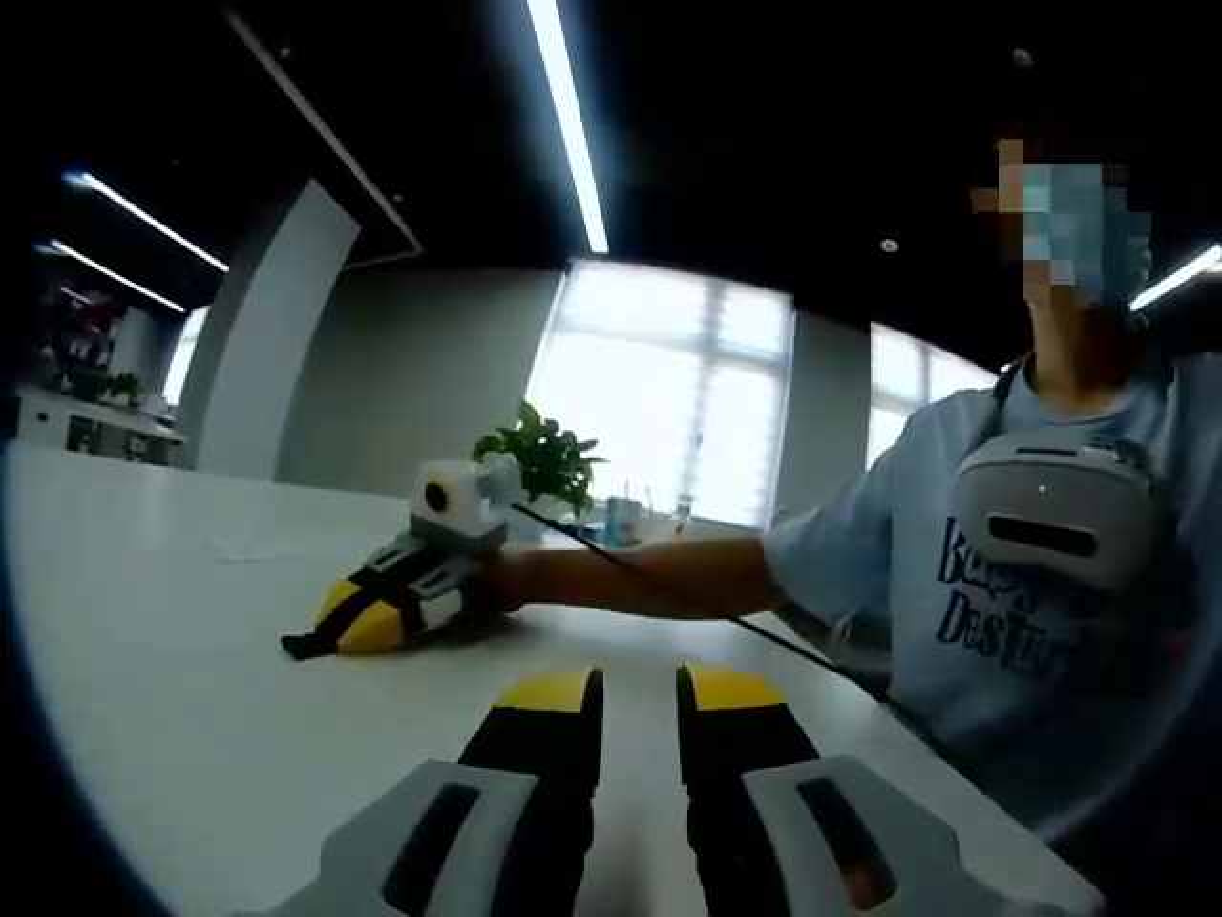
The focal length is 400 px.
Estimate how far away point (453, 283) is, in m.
2.644
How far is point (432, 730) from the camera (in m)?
0.149
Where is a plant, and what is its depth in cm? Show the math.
Position in the image: (554, 459)
Opposite edges: (495, 432), (589, 484)
Span in the image = sqrt((589 - 495)**2 + (484 - 432)**2) = 107 px
Real span ~ 29.7 cm
Depth = focal length * real span / span in the image = 400 * 29.7 / 107 = 111.0 cm
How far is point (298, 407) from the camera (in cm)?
255.0
